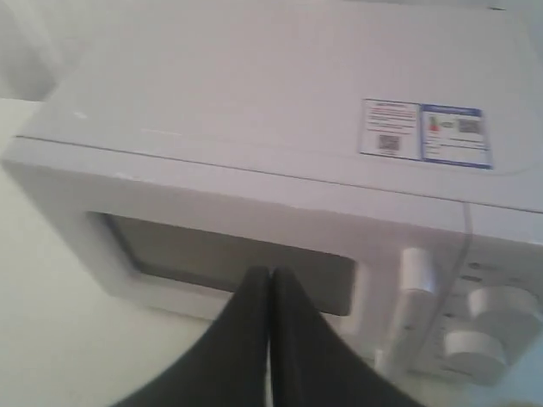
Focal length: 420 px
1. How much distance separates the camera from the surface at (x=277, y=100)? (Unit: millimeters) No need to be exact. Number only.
344
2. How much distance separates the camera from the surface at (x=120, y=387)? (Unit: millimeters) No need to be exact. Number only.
471
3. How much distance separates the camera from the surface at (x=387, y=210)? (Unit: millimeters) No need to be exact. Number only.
269
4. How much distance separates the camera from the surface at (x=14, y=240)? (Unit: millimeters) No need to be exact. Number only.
625
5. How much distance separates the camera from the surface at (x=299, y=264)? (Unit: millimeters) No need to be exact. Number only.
352
